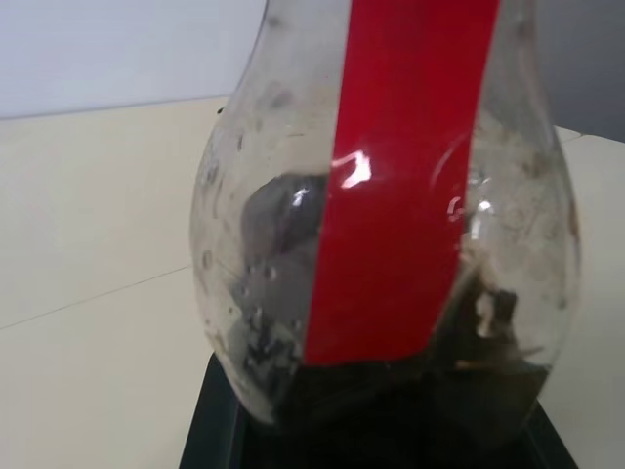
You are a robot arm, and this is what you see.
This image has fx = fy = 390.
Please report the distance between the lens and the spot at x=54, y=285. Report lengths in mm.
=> ~227 mm
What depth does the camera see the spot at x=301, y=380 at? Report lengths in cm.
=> ~6.4 cm
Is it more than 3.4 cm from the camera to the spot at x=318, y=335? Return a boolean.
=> True
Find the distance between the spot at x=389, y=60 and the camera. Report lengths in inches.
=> ~3.2 in
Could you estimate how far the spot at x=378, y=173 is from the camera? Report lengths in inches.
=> ~3.1 in
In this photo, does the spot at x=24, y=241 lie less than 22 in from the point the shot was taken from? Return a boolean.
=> True
